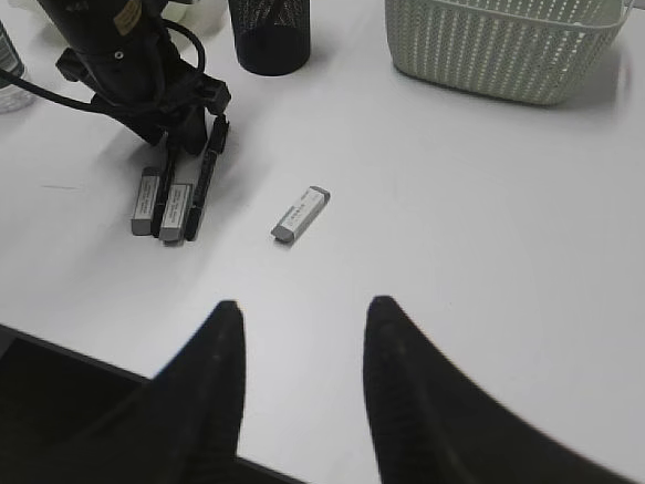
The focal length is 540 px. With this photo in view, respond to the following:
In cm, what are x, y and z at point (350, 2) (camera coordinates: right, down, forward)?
(3.1, -26.5, 60.0)

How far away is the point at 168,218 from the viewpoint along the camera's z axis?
16.07 inches

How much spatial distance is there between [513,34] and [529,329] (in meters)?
0.236

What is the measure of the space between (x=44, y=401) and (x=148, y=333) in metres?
0.966

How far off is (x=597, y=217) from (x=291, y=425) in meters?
0.275

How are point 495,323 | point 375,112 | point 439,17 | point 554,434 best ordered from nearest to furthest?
point 554,434 < point 495,323 < point 439,17 < point 375,112

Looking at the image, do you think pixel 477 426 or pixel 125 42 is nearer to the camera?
pixel 477 426

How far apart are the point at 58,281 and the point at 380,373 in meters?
0.350

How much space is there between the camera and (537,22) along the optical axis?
423mm

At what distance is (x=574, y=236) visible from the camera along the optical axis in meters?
0.406

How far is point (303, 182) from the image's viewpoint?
0.444 m

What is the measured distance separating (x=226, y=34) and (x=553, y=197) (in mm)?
364

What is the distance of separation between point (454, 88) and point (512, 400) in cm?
29.8

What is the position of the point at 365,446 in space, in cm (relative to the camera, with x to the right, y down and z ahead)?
(2.5, 11.9, 32.0)

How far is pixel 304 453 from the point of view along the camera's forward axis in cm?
31.8

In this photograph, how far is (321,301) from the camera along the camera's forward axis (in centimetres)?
37.7

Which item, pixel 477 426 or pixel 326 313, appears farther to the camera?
pixel 326 313

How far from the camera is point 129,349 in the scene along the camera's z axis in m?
0.358

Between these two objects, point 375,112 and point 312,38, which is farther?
point 312,38

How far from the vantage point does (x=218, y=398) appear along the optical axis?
0.089m

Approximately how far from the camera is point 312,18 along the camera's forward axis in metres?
0.584

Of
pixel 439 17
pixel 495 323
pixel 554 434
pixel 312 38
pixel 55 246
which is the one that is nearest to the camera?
pixel 554 434

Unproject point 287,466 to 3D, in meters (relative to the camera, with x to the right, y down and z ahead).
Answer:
(-0.020, 0.128, 0.314)
